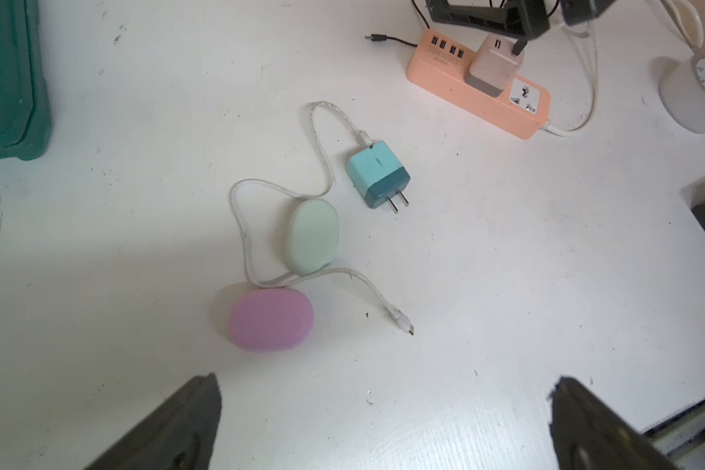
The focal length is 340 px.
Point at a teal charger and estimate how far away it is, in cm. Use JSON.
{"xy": [379, 176], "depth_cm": 29.7}
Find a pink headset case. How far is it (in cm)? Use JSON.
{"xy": [271, 319], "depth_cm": 23.9}
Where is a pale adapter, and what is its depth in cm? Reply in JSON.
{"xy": [495, 64], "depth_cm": 32.3}
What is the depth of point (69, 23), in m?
0.30
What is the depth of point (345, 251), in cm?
29.4
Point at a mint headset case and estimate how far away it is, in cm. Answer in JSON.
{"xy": [312, 236], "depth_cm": 26.7}
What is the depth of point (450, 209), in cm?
33.3
